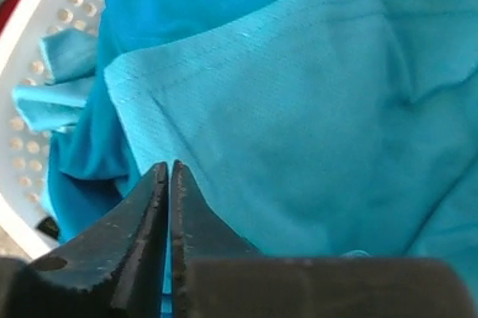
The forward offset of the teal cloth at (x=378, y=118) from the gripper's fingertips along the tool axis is 5.0 centimetres.
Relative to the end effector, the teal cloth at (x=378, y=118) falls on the right.
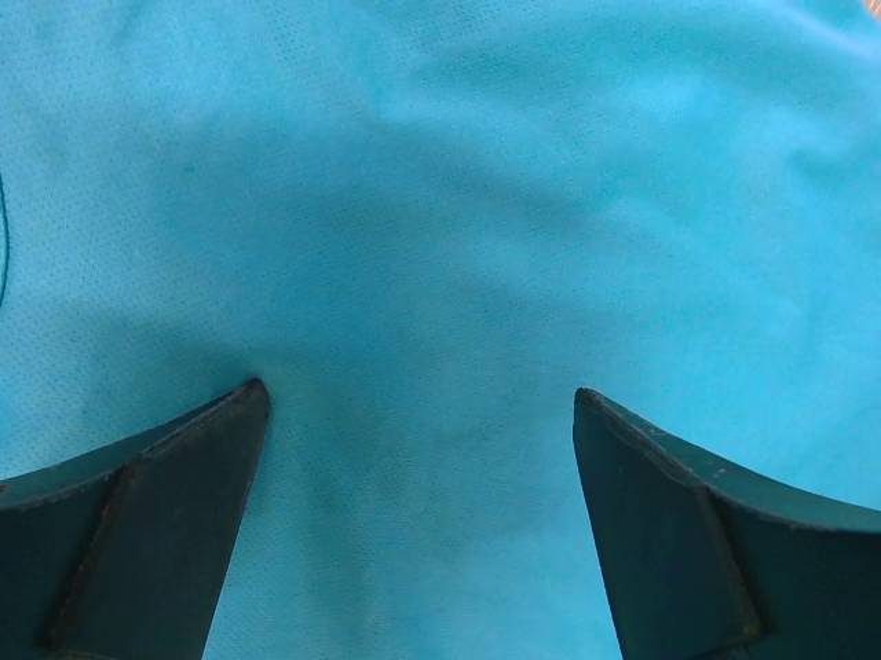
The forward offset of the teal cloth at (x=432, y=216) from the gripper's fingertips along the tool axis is 4.3 centimetres.
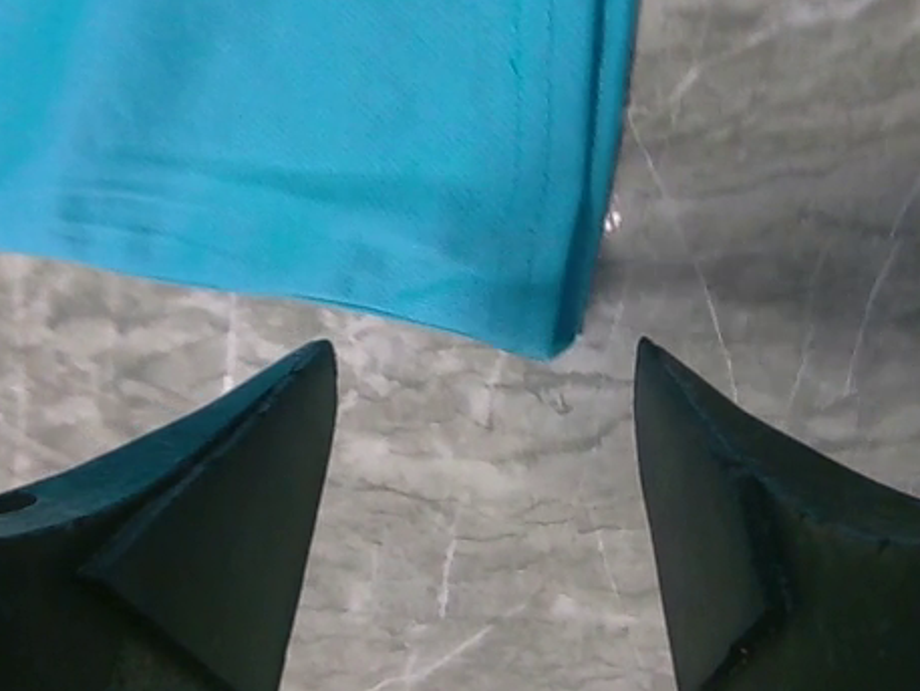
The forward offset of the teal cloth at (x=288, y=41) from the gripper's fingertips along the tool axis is 7.0 centimetres.
